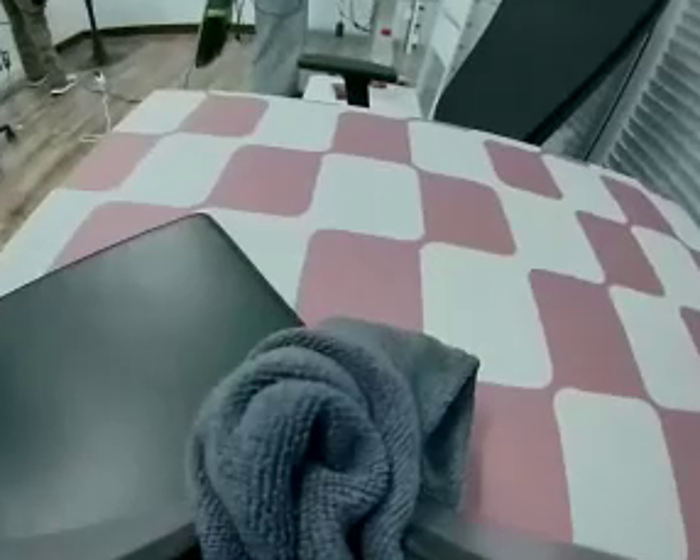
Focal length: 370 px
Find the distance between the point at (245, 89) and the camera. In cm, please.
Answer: 218 centimetres.
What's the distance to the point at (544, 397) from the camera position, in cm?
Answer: 17 centimetres.
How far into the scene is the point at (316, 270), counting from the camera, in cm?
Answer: 20 centimetres.
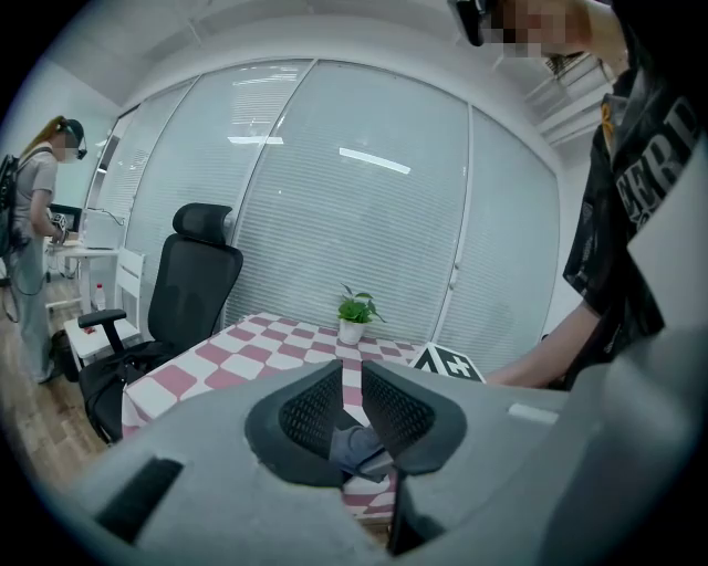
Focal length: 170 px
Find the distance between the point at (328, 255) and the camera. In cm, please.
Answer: 74 centimetres.
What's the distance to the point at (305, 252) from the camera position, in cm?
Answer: 74 centimetres.
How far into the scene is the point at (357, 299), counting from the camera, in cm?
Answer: 69 centimetres.
